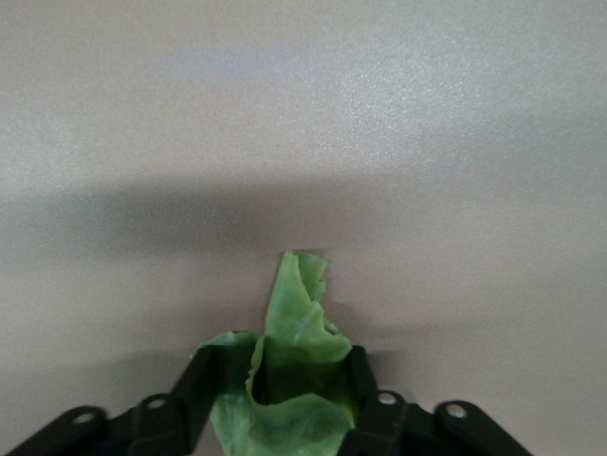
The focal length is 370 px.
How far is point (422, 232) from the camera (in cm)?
14.0
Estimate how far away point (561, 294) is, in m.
0.144
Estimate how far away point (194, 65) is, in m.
0.130
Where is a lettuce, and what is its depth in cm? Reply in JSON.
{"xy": [283, 404], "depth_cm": 12.2}
